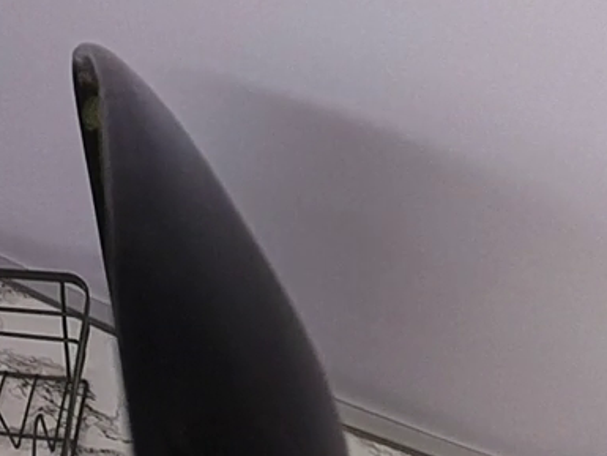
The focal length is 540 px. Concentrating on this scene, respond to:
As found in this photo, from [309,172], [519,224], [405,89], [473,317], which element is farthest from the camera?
[473,317]

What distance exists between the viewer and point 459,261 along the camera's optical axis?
353mm

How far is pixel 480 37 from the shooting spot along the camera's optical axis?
0.873ft

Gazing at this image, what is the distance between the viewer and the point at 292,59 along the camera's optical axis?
0.310 metres

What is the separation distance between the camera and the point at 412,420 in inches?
18.43

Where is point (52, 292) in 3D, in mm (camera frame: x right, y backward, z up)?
(-249, -497, -60)

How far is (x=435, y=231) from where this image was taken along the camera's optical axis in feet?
1.134

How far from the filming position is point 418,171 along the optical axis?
0.326 meters

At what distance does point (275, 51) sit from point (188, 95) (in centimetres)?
7.1

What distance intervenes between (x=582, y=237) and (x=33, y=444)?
0.433 metres

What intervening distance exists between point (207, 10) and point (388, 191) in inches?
6.25

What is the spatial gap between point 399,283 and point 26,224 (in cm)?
36.1

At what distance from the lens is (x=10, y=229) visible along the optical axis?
1.651 ft

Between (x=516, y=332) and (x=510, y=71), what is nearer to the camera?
(x=510, y=71)

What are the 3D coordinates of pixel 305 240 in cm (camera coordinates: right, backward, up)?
(0.1, -38.7, -0.9)

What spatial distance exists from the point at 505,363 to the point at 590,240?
0.426 ft

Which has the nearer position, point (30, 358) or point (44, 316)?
point (30, 358)

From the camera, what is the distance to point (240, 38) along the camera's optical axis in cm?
31.2

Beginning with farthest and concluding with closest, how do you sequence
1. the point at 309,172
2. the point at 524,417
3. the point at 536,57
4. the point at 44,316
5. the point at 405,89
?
the point at 44,316, the point at 524,417, the point at 309,172, the point at 405,89, the point at 536,57

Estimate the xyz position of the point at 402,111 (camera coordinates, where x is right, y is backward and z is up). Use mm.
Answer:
(57, -307, 68)

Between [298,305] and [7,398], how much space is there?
26.6 centimetres

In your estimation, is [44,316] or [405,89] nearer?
[405,89]

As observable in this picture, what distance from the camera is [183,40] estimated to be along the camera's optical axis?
12.78 inches
